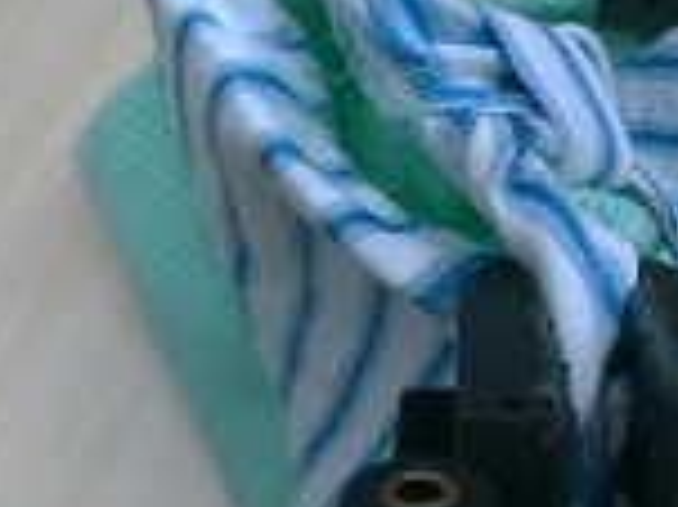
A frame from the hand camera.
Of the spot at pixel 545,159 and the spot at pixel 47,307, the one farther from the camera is the spot at pixel 47,307.
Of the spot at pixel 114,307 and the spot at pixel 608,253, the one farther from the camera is the spot at pixel 114,307.
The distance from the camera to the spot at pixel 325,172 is 12 cm.
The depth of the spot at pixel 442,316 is 11 cm.
